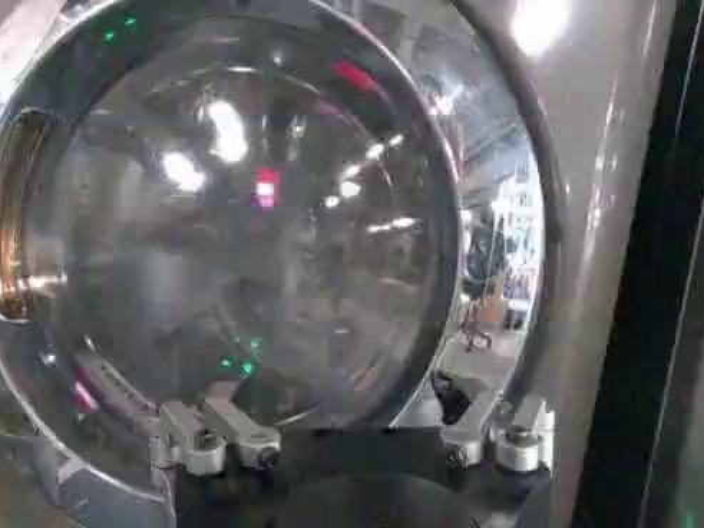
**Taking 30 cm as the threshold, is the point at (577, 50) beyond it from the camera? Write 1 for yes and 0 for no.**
1

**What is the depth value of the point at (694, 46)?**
46.9 cm

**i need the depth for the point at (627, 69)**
47.9 cm

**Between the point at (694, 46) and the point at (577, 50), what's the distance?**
10.6 cm

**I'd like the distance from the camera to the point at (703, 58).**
46.4 cm

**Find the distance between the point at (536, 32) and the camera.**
46.8 cm

